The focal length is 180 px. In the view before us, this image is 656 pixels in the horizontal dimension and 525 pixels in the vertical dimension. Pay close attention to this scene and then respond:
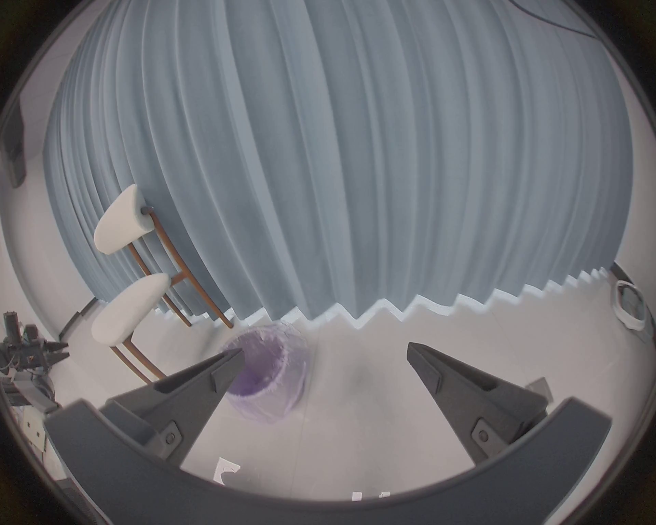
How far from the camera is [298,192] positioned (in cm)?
51.5

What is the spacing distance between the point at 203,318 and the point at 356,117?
123.2cm

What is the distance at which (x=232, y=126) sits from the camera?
42.5cm

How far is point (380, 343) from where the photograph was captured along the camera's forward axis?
620mm

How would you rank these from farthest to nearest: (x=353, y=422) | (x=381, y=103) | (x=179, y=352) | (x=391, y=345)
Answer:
(x=179, y=352)
(x=391, y=345)
(x=353, y=422)
(x=381, y=103)

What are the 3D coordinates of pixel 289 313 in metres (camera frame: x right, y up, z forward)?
(-0.185, -0.249, 0.845)

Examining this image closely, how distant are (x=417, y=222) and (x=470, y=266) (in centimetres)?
30.6

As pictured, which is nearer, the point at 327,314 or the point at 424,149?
the point at 424,149

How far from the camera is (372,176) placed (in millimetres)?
459

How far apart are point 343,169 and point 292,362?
51.1 cm

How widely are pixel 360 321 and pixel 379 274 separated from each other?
0.219 metres

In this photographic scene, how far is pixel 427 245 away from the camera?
0.538 m

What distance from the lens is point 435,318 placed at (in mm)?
631

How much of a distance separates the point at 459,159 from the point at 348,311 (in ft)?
2.276

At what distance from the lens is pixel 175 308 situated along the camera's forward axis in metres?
0.826

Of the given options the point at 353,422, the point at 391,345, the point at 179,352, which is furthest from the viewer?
the point at 179,352

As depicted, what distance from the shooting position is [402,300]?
680 millimetres

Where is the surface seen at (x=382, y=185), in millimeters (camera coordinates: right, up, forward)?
(165, 230, 485)

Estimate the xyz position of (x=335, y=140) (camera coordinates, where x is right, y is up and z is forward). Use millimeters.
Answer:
(19, 288, 365)

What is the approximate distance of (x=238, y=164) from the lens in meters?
0.487

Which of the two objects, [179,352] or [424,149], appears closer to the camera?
[424,149]

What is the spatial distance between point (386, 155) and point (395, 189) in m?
0.099

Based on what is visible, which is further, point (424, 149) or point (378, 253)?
point (378, 253)
